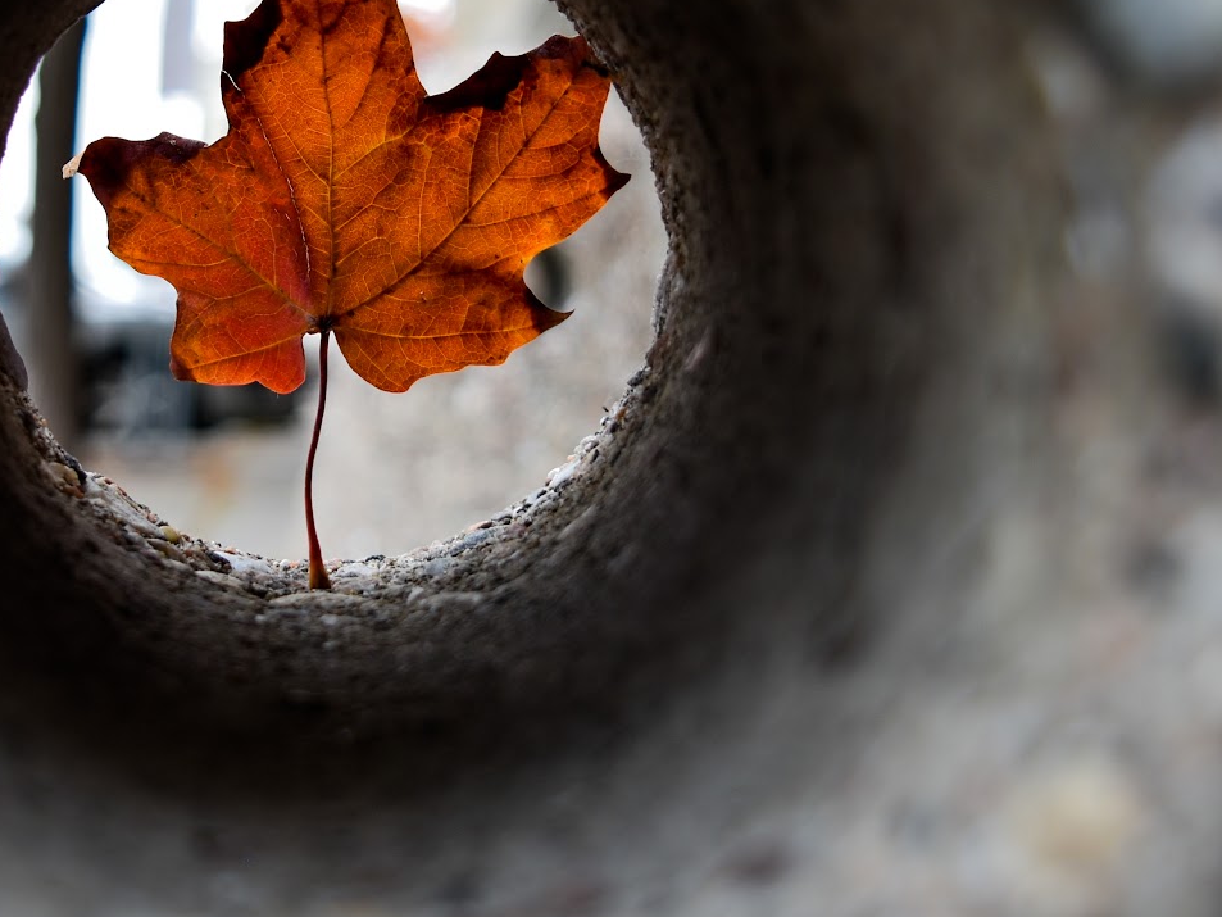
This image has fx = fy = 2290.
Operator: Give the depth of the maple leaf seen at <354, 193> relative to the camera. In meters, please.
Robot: Roughly 0.308 meters.
